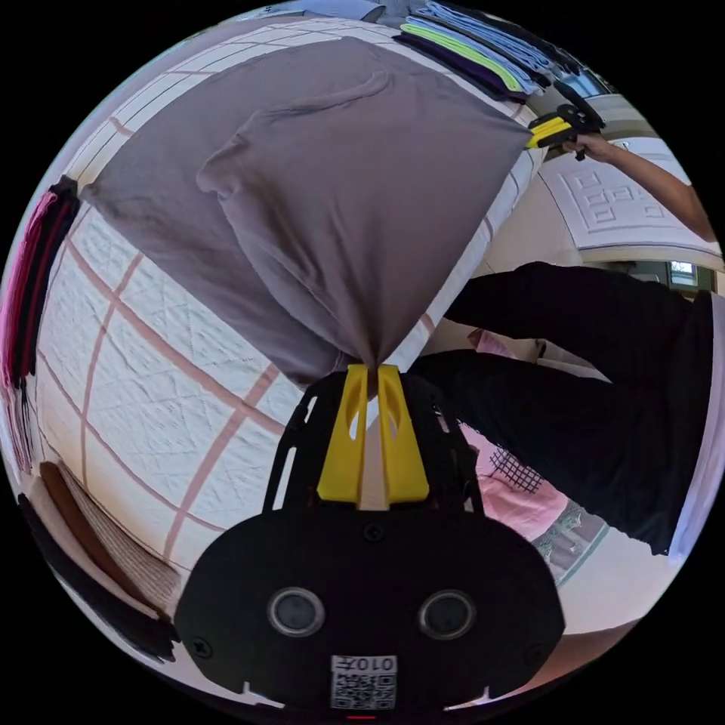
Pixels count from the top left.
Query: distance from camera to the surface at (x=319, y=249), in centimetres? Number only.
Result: 16.0
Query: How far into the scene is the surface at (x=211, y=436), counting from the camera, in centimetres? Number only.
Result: 16.9
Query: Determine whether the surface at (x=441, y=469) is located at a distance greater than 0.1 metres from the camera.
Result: nope
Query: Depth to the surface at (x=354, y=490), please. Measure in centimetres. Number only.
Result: 6.3
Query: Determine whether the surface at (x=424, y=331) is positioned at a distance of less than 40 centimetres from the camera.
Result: yep
